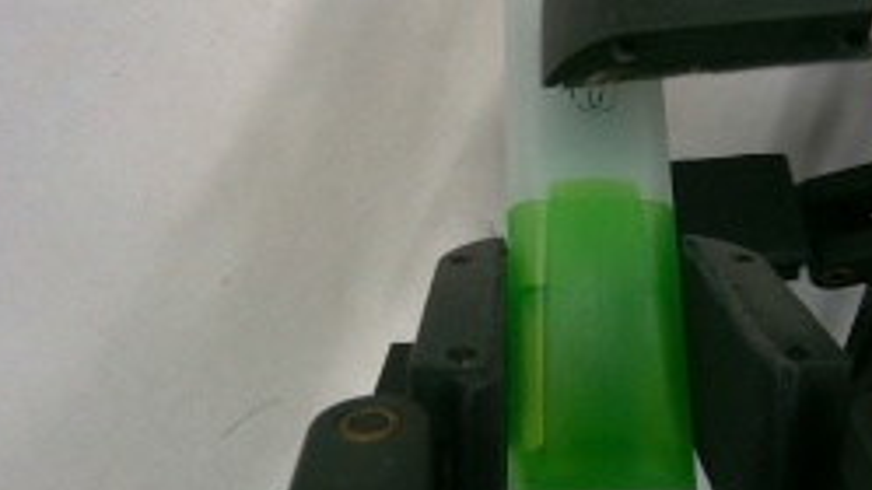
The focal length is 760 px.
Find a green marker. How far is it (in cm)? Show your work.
Position in the image: (600, 421)
Edges: (509, 164), (667, 158)
Span in pixels = √((667 - 509)² + (164 - 158)²) = 158 px
True span ≈ 1.9 cm
Distance from the camera = focal length × true span / span in pixels = 760 × 1.9 / 158 = 9.1 cm
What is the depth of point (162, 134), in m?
0.172
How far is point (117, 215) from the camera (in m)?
0.166
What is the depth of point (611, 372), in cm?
8.6
